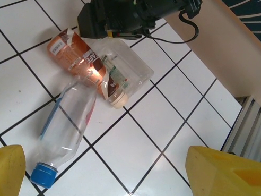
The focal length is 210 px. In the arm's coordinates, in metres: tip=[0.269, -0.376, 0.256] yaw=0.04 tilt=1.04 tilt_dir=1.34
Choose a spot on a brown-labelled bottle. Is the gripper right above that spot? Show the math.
Brown-labelled bottle: pixel (77, 57)
Spot straight below the gripper: (34, 183)
Offset right in the picture: about 0.036 m
Offset up in the picture: about 0.184 m
Picture right, in the arm's axes = (cos(yaw), sin(yaw)) = (cos(0.04), sin(0.04)) = (0.999, 0.040)
Picture up, in the arm's axes = (-sin(yaw), cos(yaw)) = (-0.040, 0.999)
Move = offset right * picture right + offset up * picture up = 0.036 * (0.999, 0.040) + 0.184 * (-0.040, 0.999) = (0.029, 0.185) m
Goal = tip + move = (0.269, -0.376) + (0.029, 0.185) = (0.298, -0.191) m
Length of the move = sqrt(0.029^2 + 0.185^2) = 0.187 m
Lined up (within 0.02 m)? 0.187 >= 0.02, so no
